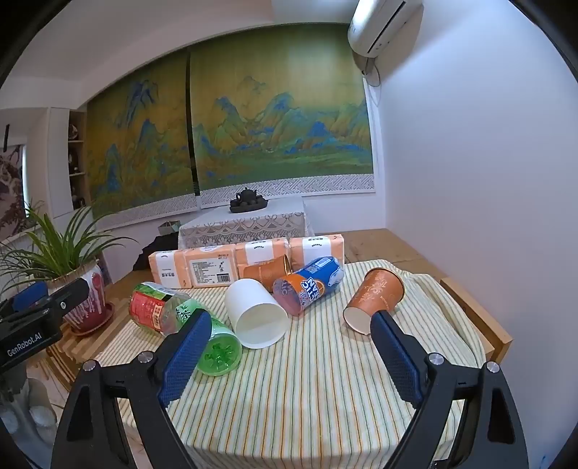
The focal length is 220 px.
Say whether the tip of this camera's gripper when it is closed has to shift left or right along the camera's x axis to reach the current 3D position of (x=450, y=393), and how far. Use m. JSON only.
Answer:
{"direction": "right", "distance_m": 0.049}

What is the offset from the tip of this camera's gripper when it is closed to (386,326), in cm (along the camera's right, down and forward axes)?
(4.1, -0.3, -4.1)

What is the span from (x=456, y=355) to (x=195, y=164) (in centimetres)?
199.8

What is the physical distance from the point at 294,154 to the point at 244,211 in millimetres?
708

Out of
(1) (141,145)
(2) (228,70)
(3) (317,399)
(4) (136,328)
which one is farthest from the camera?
(1) (141,145)

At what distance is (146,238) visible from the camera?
6.203 ft

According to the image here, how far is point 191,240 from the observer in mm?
1181

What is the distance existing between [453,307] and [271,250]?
1.234ft

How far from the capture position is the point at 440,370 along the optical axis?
5.5cm

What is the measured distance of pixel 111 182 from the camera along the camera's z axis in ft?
5.551

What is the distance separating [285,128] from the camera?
1592 mm

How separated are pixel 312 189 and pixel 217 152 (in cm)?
85.7

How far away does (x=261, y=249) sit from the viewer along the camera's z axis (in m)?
0.457

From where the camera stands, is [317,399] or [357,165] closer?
[317,399]

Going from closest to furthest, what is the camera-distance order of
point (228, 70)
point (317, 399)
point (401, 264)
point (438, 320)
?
point (317, 399) < point (438, 320) < point (401, 264) < point (228, 70)

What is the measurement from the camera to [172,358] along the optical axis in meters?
0.066

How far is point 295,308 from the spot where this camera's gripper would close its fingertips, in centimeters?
22.7

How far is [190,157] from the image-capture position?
5.422ft

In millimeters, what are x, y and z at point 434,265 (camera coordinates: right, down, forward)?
(843, 93, 1107)

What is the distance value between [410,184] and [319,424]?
147.8 cm

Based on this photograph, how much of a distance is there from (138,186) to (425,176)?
2349mm

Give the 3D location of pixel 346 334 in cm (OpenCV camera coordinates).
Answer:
(8.2, 12.4, 30.5)

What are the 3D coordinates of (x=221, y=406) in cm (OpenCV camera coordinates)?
(-7.8, 17.9, 19.9)

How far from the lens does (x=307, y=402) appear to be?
203mm

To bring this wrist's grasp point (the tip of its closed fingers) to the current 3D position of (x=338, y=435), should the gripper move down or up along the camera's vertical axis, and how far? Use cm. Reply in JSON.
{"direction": "down", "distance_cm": 14.4}

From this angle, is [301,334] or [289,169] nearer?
[301,334]
